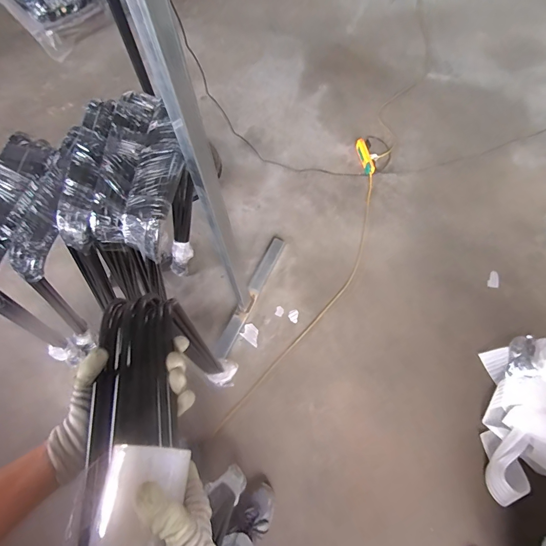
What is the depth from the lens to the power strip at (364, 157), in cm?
169.4
